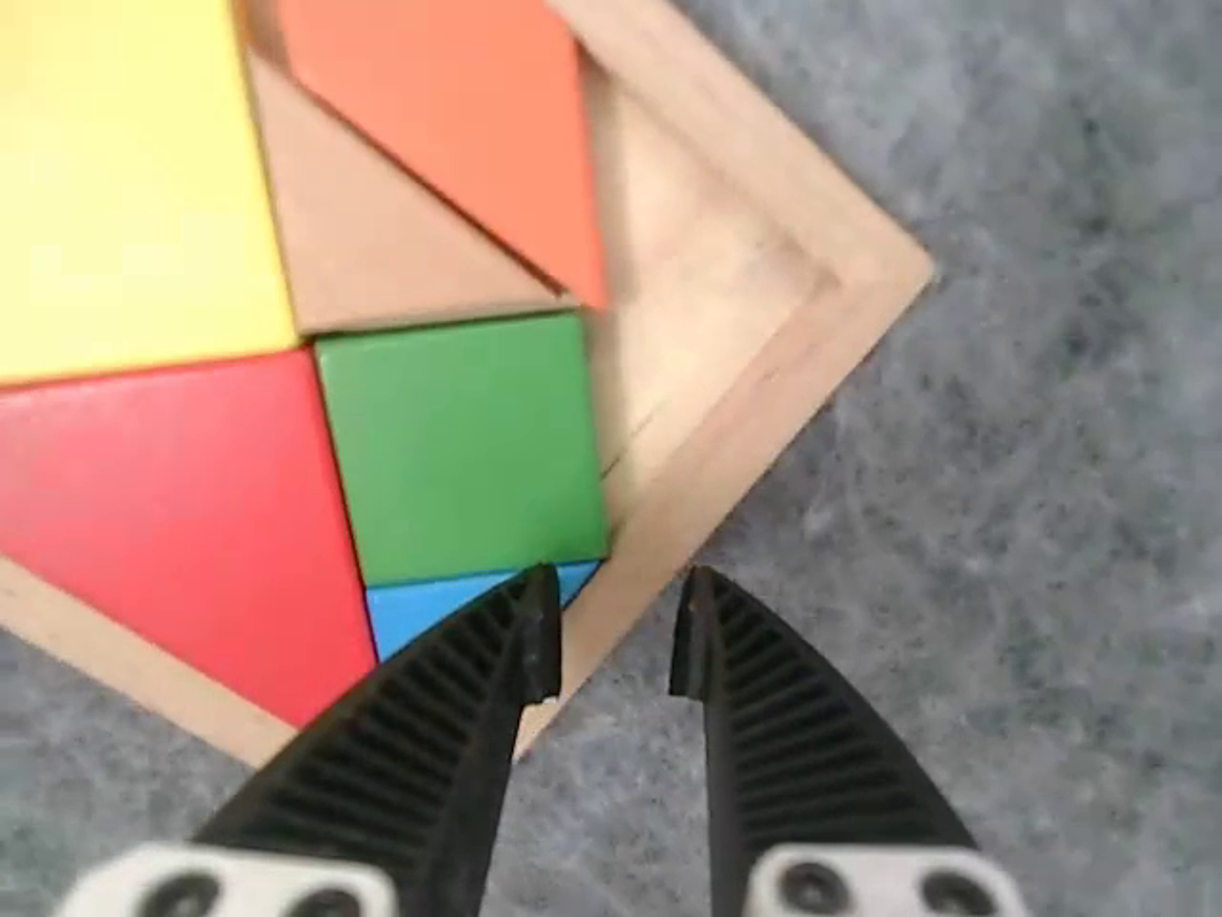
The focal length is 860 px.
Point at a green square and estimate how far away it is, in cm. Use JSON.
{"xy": [461, 421], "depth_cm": 11.9}
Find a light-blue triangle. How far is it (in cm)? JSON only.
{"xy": [409, 610], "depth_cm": 12.6}
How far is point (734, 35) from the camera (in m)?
0.117
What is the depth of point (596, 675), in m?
0.144
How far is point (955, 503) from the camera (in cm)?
14.1
